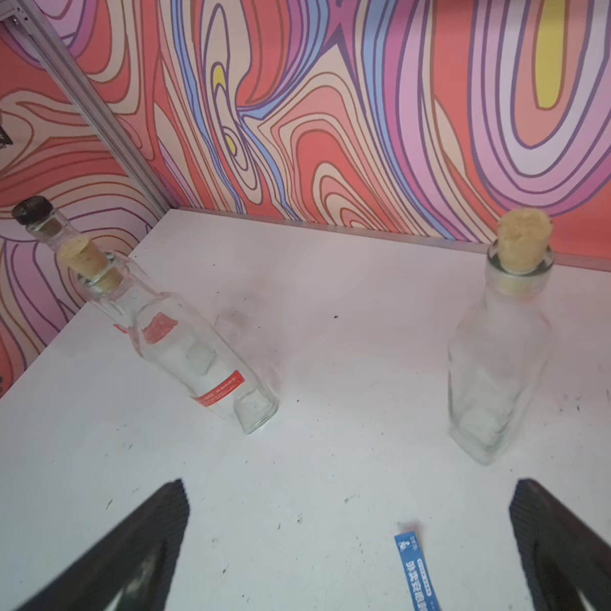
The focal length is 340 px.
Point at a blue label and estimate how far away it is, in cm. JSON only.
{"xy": [414, 565], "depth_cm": 32.1}
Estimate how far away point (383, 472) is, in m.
0.374
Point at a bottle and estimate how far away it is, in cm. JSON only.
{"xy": [172, 336], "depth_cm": 29.4}
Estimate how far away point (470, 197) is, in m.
0.500
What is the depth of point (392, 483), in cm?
36.6
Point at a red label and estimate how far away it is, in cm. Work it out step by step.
Position in the image: (233, 380)
Edges: (201, 404), (242, 375)
Apparent size = √((242 − 201)² + (404 − 375)²) = 50 px
Real size ≈ 5.0 cm
Distance from the camera = focal length × real size ÷ apparent size = 340 × 5.0 ÷ 50 = 34.0 cm
